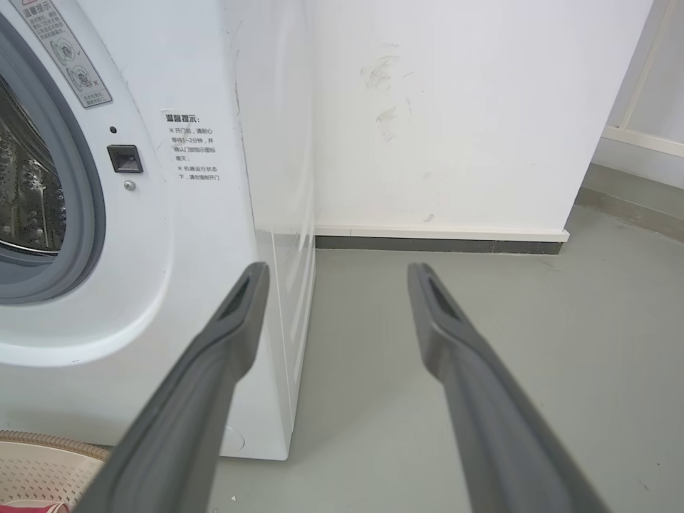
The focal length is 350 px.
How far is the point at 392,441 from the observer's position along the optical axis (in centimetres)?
57.5

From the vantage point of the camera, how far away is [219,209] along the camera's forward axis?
27.0 centimetres

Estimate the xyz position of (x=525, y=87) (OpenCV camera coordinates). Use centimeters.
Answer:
(39.3, -36.2, 75.2)

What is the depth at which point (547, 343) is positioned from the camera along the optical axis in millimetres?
741

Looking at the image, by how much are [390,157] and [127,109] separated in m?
0.686

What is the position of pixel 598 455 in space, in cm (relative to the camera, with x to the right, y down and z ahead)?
(40.3, 31.4, 55.0)

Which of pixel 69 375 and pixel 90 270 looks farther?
pixel 69 375

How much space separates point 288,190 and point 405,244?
2.009 feet

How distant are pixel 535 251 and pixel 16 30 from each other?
3.580 ft

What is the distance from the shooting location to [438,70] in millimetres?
744

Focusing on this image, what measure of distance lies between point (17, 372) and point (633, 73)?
1.701m

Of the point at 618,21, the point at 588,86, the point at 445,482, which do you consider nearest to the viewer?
the point at 445,482

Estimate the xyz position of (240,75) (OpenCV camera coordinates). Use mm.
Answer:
(-67, -120, 228)

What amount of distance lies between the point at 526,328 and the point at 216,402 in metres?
0.833

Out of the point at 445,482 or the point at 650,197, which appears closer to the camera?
the point at 445,482

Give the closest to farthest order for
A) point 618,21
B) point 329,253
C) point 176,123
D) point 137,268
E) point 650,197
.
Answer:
1. point 176,123
2. point 137,268
3. point 618,21
4. point 329,253
5. point 650,197

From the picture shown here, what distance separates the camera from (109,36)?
20.3 centimetres

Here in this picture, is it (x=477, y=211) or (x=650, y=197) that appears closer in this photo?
(x=477, y=211)

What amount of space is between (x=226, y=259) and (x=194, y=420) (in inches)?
9.64

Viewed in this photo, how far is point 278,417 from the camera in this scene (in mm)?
452

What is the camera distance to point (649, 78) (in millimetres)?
1116

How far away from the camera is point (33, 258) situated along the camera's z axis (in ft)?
1.371

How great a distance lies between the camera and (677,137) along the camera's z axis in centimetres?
114.6
